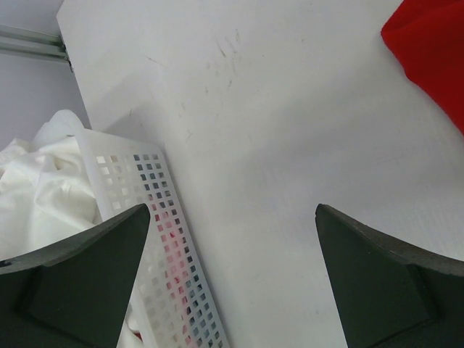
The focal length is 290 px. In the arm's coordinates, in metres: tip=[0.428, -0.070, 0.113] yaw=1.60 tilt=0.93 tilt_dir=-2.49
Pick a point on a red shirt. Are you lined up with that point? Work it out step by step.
Red shirt: at (435, 51)
Where the gripper would land if lowered vertically: (310, 182)
Error right in the picture ≈ 0.076 m
Error up in the picture ≈ 0.087 m
Picture right, in the arm's axes = (cos(yaw), sin(yaw)) = (cos(1.60), sin(1.60)) = (-0.029, 1.000)
Picture up, in the arm's axes = (-sin(yaw), cos(yaw)) = (-1.000, -0.029)
Move = error right * picture right + error up * picture up = 0.076 * (-0.029, 1.000) + 0.087 * (-1.000, -0.029) = (-0.089, 0.073) m
New position = tip + move = (0.428, -0.070) + (-0.089, 0.073) = (0.339, 0.003) m
Distance to move = sqrt((-0.089)^2 + 0.073^2) = 0.115 m
Lined up (within 0.02 m)? 0.115 >= 0.02, so no
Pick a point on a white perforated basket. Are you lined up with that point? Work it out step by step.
White perforated basket: at (156, 240)
Where the gripper would land if lowered vertically: (310, 182)
Error right in the picture ≈ -0.124 m
Error up in the picture ≈ -0.060 m
Picture right, in the arm's axes = (cos(yaw), sin(yaw)) = (cos(1.60), sin(1.60)) = (-0.029, 1.000)
Picture up, in the arm's axes = (-sin(yaw), cos(yaw)) = (-1.000, -0.029)
Move = error right * picture right + error up * picture up = -0.124 * (-0.029, 1.000) + (-0.060) * (-1.000, -0.029) = (0.064, -0.122) m
New position = tip + move = (0.428, -0.070) + (0.064, -0.122) = (0.492, -0.192) m
Distance to move = sqrt(0.064^2 + (-0.122)^2) = 0.138 m
Lined up (within 0.02 m)? 0.138 >= 0.02, so no
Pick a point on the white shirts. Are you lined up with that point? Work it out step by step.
White shirts: at (36, 188)
Where the gripper would land if lowered vertically: (310, 182)
Error right in the picture ≈ -0.186 m
Error up in the picture ≈ -0.007 m
Picture right, in the arm's axes = (cos(yaw), sin(yaw)) = (cos(1.60), sin(1.60)) = (-0.029, 1.000)
Picture up, in the arm's axes = (-sin(yaw), cos(yaw)) = (-1.000, -0.029)
Move = error right * picture right + error up * picture up = -0.186 * (-0.029, 1.000) + (-0.007) * (-1.000, -0.029) = (0.012, -0.186) m
New position = tip + move = (0.428, -0.070) + (0.012, -0.186) = (0.440, -0.256) m
Distance to move = sqrt(0.012^2 + (-0.186)^2) = 0.186 m
Lined up (within 0.02 m)? 0.186 >= 0.02, so no
